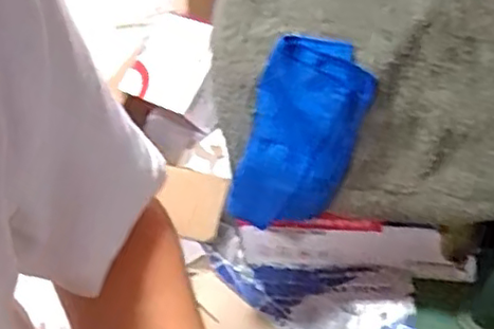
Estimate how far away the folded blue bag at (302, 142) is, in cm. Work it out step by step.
Edges: (329, 39), (259, 228)
Physical size ≈ 30.4 cm
Size in pixels = sqrt((329 - 259)^2 + (228 - 39)^2) = 202 px
Focal length ≈ 690 px
Depth = focal length * physical size / size in pixels = 690 * 30.4 / 202 = 103.8 cm
